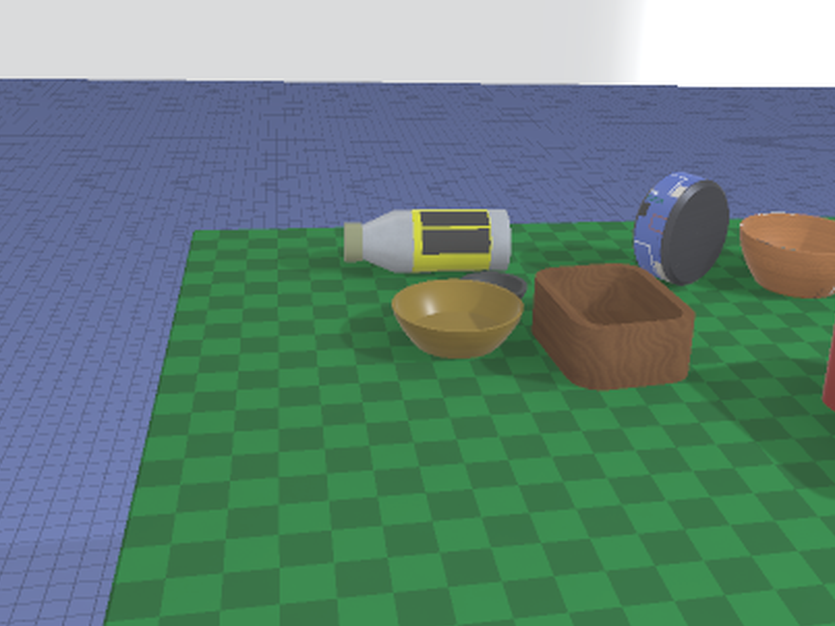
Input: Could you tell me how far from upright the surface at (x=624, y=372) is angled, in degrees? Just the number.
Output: 0
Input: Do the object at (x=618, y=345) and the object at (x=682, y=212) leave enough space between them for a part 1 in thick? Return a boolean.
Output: true
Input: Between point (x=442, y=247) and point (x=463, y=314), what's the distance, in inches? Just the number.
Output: 3
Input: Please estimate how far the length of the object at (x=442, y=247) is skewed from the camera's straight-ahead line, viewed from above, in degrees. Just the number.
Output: 83
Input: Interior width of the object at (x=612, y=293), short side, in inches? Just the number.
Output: 3
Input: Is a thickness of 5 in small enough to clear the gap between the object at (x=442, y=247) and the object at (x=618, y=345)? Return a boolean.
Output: false
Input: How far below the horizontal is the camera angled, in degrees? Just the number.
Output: 24
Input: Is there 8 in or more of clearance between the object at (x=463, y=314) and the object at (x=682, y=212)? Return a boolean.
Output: false
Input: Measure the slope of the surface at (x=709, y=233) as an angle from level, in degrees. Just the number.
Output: 90
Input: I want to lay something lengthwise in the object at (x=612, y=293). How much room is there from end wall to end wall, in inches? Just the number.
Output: 4
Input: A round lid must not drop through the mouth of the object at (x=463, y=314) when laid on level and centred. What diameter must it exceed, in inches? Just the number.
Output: 3
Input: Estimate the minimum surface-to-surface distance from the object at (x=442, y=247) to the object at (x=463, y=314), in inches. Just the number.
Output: 2
